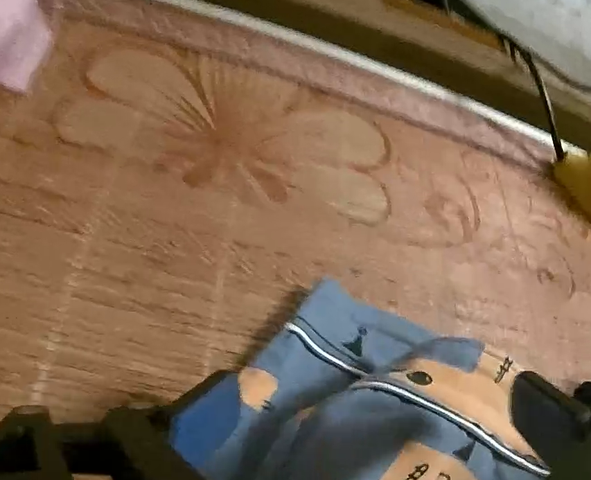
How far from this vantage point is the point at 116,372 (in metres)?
0.184

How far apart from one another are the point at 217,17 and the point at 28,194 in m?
0.203

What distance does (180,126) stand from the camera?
272mm

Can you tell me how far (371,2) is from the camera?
0.368 m

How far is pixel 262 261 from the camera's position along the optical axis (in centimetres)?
23.7

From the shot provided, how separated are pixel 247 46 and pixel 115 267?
19.6 cm

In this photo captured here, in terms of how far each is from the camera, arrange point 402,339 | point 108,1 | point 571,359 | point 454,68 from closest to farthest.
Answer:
point 402,339
point 571,359
point 108,1
point 454,68

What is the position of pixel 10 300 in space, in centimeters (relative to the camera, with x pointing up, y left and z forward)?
(-2.3, 11.6, 18.4)

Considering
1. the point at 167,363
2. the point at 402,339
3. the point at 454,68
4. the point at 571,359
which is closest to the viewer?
the point at 167,363

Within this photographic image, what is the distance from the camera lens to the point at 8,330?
0.177 metres

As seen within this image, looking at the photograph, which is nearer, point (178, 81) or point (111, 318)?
point (111, 318)

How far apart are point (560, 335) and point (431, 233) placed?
3.94 inches

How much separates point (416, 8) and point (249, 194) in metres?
0.234

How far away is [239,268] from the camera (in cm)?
23.1

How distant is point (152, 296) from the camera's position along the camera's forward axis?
20.8 cm

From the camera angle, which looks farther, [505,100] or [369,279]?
[505,100]

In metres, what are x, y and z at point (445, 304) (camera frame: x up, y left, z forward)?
(-0.034, -0.077, 0.258)

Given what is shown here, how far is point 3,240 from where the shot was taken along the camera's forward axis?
0.197 metres

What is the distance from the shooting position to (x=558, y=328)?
27.5 cm

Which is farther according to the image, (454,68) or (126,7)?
(454,68)

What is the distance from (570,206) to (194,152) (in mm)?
289

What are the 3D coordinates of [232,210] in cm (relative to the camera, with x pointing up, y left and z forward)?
(1.4, 3.1, 24.9)

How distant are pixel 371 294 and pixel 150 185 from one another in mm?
119
